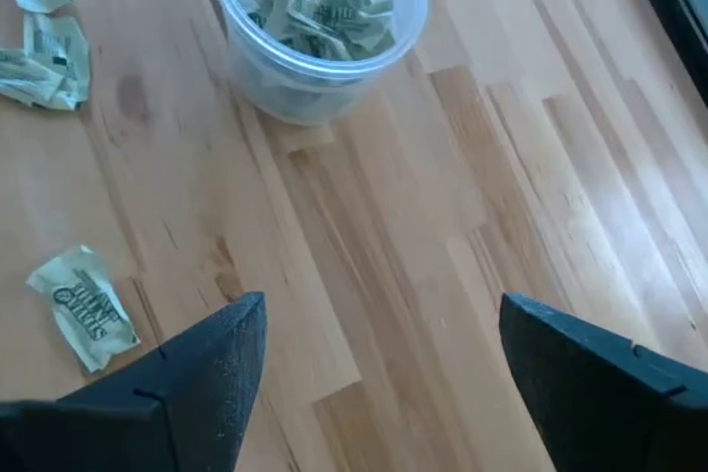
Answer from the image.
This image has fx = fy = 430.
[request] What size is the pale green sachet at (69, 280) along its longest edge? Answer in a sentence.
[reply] In the real world, the longest dimension of the pale green sachet at (69, 280) is about 5.8cm.
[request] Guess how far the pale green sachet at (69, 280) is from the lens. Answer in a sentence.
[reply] From the lens, the pale green sachet at (69, 280) is about 21.7cm away.
